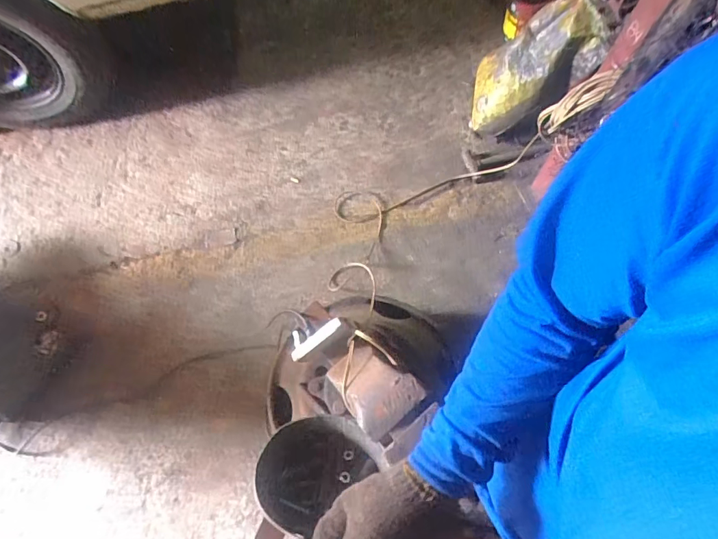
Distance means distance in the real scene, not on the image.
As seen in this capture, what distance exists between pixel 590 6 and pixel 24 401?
7.058 feet

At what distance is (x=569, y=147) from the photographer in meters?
1.228

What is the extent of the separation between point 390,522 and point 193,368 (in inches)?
46.54

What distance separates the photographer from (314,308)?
3.339 ft

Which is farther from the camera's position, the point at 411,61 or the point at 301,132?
the point at 411,61

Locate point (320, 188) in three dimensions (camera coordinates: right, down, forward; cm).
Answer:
(-13.8, -29.8, 170.6)

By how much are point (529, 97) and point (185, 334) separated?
143.6cm

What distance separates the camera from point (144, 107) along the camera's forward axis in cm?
188.4

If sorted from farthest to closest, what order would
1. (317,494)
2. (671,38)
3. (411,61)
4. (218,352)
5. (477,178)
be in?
(411,61) > (477,178) > (218,352) > (317,494) > (671,38)

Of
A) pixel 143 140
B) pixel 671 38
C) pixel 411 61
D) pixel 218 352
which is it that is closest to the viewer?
pixel 671 38

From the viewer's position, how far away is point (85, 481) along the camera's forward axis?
1.382 metres

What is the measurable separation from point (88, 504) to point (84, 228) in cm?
90.0

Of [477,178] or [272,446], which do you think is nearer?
[272,446]

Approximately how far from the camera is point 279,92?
1.965 m

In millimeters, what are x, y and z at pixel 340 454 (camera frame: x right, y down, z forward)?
(-39, 405, 1017)

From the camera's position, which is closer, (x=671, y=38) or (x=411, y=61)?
(x=671, y=38)

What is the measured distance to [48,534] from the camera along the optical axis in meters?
1.361

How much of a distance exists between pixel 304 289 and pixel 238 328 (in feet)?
0.780

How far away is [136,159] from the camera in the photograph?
1.798m

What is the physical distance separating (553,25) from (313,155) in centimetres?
96.6

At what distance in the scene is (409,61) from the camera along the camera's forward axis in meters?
2.038

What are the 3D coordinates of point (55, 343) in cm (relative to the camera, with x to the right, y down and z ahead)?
(-94.3, 23.0, 151.7)

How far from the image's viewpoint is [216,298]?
1.549 m
